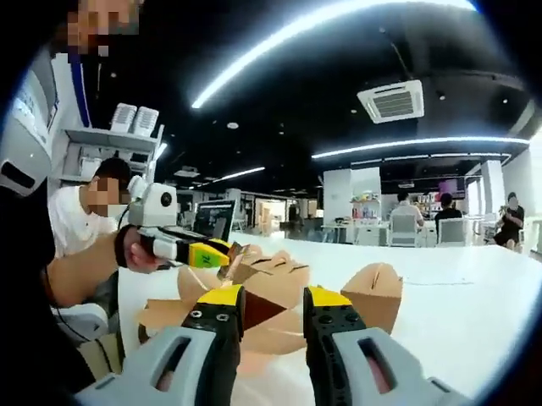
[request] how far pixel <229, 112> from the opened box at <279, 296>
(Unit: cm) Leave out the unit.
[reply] 313.6
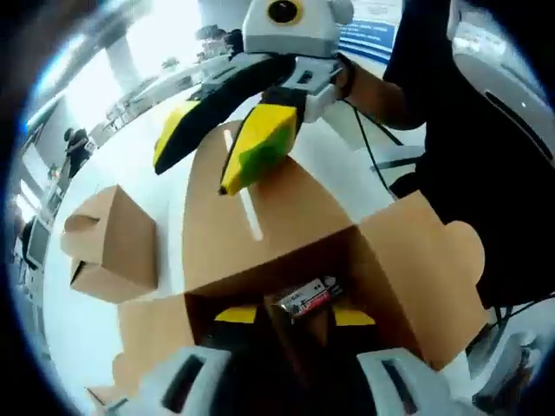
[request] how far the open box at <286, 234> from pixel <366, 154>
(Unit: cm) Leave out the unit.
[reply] 32.8
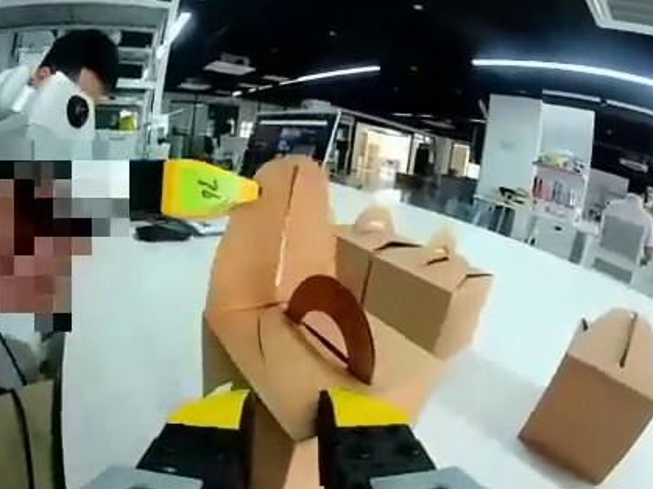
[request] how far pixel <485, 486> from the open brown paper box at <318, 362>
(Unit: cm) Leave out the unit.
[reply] 15.8
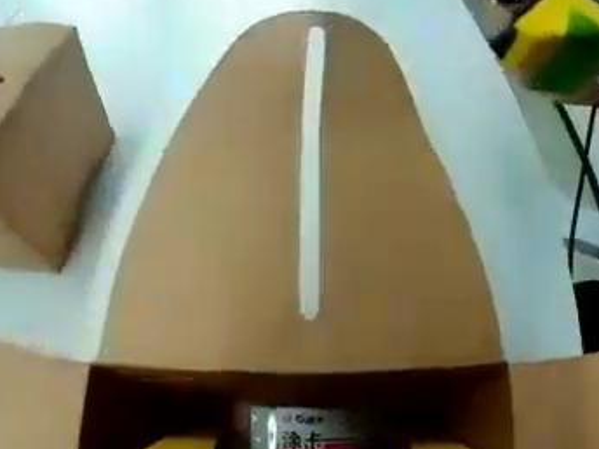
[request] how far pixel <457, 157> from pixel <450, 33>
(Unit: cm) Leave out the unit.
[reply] 18.7
